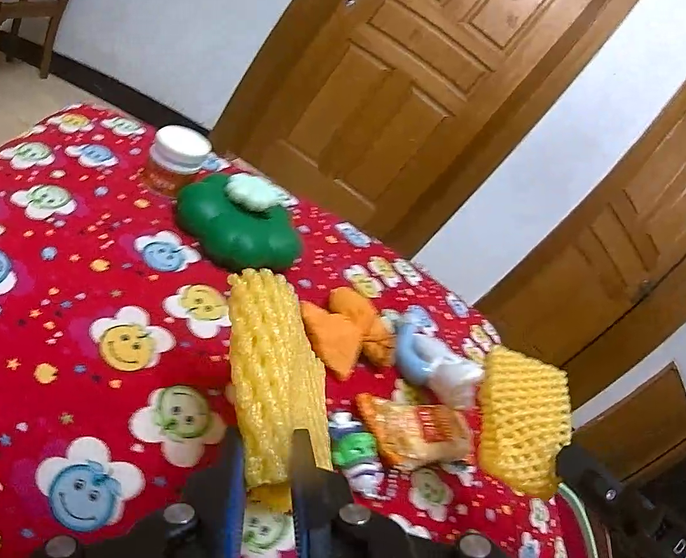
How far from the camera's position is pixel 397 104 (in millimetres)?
1544

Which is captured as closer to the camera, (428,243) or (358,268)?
(358,268)

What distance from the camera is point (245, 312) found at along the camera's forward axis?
0.122 meters

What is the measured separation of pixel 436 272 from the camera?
1661 mm

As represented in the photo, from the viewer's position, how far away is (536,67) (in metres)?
1.338

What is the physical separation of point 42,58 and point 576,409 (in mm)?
3358

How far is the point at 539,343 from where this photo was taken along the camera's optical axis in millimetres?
2008

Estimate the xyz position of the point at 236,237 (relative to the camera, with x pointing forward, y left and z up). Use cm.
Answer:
(24.2, 6.7, 2.8)

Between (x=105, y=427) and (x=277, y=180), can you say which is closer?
(x=105, y=427)

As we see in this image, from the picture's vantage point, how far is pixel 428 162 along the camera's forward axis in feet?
5.343

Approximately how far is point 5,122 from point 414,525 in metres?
1.663

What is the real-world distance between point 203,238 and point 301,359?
145mm

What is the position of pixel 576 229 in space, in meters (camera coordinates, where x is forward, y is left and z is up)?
(1.447, -1.000, 0.243)

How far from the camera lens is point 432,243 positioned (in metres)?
1.601

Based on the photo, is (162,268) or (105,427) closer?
(105,427)

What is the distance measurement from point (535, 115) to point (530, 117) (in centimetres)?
2.1

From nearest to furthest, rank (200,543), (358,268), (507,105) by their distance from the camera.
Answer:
(200,543)
(358,268)
(507,105)

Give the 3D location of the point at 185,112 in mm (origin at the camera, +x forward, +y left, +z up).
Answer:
(1471, 632, 737)

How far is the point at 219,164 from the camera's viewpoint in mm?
339

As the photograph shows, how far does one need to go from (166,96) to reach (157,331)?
164.2 centimetres

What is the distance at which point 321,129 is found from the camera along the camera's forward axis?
1.642 meters

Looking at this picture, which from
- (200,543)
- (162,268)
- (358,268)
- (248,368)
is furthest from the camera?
(358,268)

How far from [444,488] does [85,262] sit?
0.257 metres
